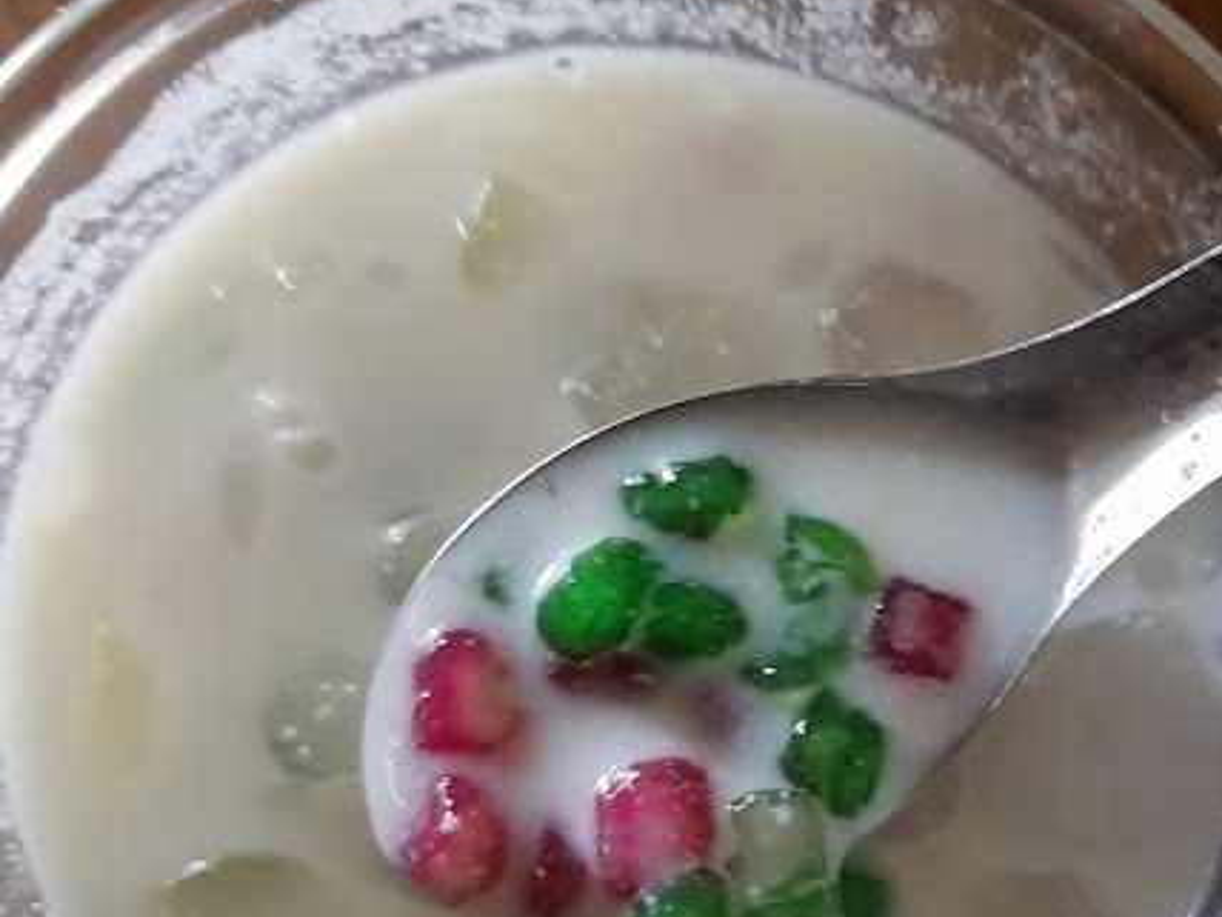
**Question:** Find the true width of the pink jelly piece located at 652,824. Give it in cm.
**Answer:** About 1.1 centimeters across.

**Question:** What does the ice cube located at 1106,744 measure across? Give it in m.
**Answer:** Around 0.025 meters, I'd say.

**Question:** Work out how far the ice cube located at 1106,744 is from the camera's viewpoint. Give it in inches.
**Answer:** Roughly 13.7 inches from the viewpoint.

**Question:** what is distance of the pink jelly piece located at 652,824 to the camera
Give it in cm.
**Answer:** 31.9 centimeters, roughly.

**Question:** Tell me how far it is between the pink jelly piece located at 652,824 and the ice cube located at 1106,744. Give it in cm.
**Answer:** About 5.2 centimeters, straight-line.

